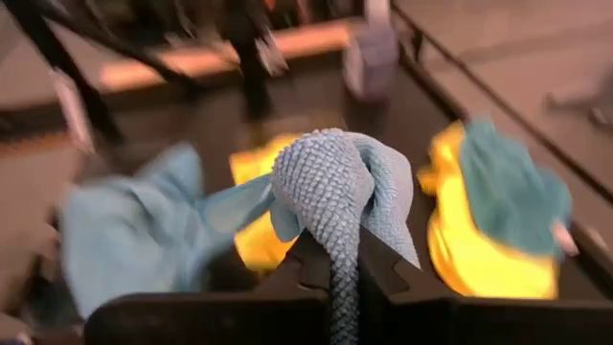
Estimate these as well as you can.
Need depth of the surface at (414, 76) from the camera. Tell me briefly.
730 mm, roughly.
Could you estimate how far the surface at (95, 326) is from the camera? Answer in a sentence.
I'd say 35 mm.
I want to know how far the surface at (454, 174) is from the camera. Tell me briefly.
Around 482 mm.
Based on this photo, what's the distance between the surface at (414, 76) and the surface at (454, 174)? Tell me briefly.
Looks like 341 mm.
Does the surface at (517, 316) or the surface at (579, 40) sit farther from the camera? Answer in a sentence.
It's the surface at (579, 40).
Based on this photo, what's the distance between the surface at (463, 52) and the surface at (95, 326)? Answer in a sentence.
They're about 2880 mm apart.
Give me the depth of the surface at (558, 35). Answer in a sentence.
The surface at (558, 35) sits about 2538 mm away.
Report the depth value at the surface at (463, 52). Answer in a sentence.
It's about 2430 mm away.
